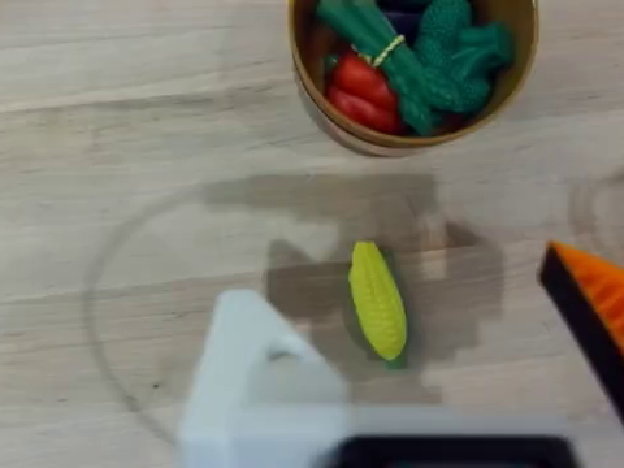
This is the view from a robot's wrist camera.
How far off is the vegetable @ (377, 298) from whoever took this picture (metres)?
0.324 metres
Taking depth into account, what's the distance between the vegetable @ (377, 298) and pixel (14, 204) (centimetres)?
27.2 centimetres
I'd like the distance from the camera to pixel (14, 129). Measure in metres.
0.357 metres
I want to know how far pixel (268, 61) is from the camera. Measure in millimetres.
357 millimetres
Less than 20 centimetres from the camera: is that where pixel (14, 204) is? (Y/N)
N
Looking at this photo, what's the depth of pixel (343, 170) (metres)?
0.356 metres
